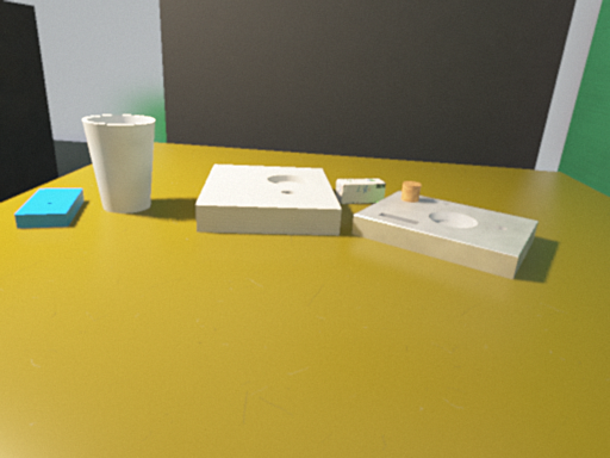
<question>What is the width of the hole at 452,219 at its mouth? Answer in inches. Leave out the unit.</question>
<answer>2.1</answer>
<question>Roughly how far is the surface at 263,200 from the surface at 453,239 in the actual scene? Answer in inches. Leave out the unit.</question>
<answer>8.0</answer>
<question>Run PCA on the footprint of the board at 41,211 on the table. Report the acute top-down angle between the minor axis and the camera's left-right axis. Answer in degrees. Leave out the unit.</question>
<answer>16</answer>
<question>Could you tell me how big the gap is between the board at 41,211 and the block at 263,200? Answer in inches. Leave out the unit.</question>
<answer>5.3</answer>
